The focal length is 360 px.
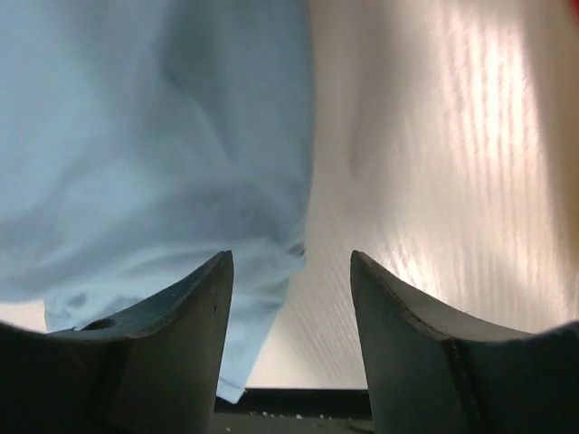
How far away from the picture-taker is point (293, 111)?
0.153 metres

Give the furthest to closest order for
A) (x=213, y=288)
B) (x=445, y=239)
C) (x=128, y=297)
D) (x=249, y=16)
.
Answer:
(x=128, y=297), (x=445, y=239), (x=249, y=16), (x=213, y=288)

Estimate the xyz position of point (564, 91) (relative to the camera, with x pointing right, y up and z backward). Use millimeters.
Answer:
(99, 44, -127)

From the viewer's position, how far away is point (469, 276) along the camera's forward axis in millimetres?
182

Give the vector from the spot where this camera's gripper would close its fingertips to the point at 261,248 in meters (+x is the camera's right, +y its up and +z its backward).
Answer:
(-0.017, -0.003, -0.053)

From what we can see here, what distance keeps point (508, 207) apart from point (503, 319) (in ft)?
0.245

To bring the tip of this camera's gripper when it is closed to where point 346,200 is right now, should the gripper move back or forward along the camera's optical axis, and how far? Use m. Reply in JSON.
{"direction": "forward", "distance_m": 0.024}

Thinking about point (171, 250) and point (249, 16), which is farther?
point (171, 250)

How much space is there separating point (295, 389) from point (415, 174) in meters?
0.208

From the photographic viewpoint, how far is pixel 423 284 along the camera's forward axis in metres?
0.191

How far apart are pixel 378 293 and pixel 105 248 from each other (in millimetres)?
203

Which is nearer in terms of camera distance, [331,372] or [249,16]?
[249,16]

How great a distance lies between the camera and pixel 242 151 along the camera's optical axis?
17.0 centimetres

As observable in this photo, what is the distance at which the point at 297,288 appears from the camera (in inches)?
8.49

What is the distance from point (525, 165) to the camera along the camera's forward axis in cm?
14.5

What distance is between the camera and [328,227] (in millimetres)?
185

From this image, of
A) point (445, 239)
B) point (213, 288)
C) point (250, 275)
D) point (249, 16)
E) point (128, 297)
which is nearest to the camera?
point (213, 288)

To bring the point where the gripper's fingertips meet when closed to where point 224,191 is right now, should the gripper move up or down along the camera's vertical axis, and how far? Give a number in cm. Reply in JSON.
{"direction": "up", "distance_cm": 2.8}

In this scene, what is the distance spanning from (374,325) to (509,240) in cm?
10.7

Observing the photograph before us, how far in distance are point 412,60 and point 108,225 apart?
196 mm

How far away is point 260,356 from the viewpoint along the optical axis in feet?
0.880

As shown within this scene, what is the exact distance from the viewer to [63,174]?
0.207 meters

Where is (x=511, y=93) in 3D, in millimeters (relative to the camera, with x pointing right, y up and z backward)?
(83, 45, -131)

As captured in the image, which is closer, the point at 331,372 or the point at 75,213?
the point at 75,213

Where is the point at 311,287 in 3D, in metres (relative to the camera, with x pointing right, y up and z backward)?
(0.012, -0.045, -0.213)

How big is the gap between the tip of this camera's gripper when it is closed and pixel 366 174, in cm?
5.2

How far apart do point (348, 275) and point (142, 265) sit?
13.7 centimetres
